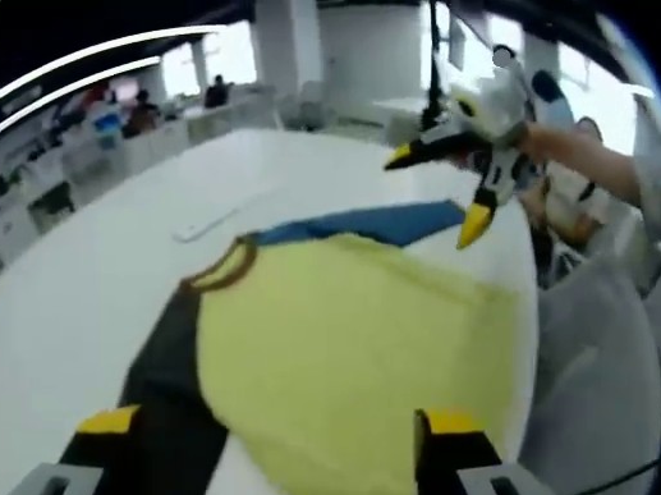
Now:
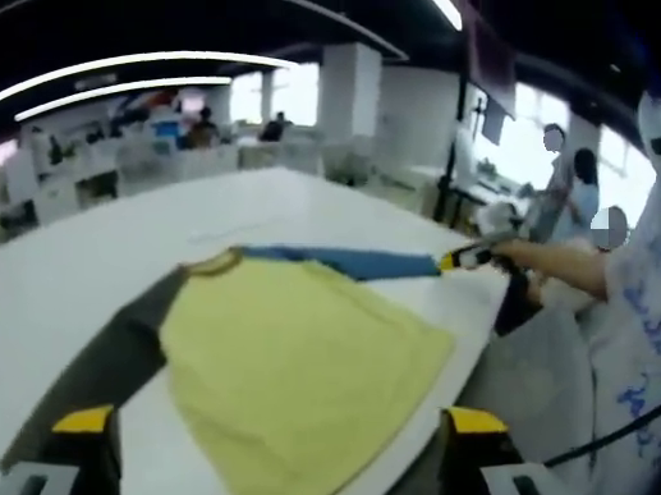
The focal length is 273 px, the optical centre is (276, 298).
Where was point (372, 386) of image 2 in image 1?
[470, 381]
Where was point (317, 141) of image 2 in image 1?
[266, 96]
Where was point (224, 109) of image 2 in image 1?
[160, 88]
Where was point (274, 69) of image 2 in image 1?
[202, 37]
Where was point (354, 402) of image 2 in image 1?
[461, 406]
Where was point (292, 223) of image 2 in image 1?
[291, 189]
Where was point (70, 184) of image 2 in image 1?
[23, 211]
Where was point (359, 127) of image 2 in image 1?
[306, 73]
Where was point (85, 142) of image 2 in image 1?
[27, 163]
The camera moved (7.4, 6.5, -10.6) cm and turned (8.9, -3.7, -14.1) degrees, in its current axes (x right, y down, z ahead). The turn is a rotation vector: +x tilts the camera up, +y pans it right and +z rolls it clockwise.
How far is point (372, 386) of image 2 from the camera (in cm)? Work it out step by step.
Match in image 1: (470, 381)
Lens distortion: too large to triangulate
Depth by eye ~ 30.0 cm
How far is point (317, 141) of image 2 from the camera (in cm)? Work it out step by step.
Match in image 1: (266, 96)
Lens distortion: too large to triangulate
Depth by eye ~ 248.6 cm
